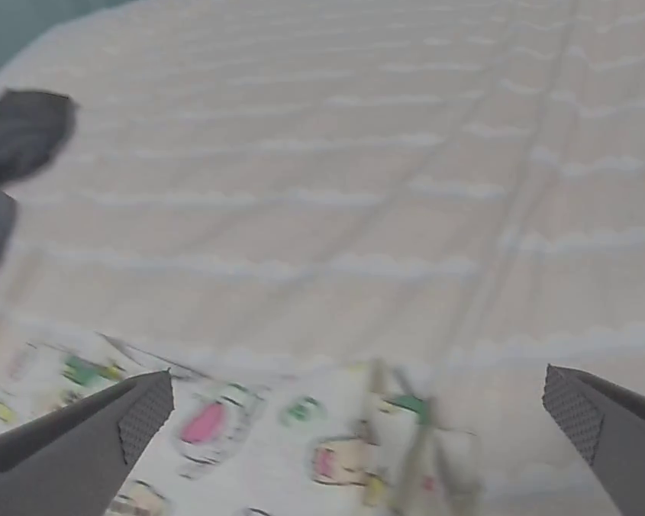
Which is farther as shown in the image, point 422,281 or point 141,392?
point 422,281

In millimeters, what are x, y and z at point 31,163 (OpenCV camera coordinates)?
(-419, -117, 484)

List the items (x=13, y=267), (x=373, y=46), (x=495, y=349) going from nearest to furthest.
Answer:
1. (x=495, y=349)
2. (x=13, y=267)
3. (x=373, y=46)

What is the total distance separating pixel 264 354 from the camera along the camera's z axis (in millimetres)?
272

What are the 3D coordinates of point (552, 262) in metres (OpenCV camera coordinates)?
(0.162, 0.008, 0.257)

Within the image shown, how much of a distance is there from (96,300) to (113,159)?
22.1 centimetres

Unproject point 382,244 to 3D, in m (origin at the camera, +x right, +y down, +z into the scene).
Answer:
(0.046, -0.010, 0.304)

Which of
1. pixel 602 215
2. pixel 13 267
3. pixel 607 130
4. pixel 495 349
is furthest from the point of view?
pixel 13 267

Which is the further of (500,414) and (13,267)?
(13,267)

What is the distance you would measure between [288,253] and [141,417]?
237 mm

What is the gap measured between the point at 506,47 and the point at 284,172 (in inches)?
13.59

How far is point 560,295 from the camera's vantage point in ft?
0.802

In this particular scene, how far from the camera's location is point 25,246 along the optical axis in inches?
15.67

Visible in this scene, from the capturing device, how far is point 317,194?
353 mm

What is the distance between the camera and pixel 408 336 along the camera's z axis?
25.9 cm

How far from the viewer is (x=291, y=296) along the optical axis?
295 millimetres

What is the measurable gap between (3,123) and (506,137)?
26.45 inches

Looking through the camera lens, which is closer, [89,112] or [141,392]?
[141,392]

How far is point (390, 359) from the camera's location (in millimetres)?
252

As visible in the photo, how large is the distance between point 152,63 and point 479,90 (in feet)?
1.955

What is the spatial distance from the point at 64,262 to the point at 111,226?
0.201 ft

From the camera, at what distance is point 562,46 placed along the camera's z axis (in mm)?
388

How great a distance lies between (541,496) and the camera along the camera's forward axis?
0.609ft
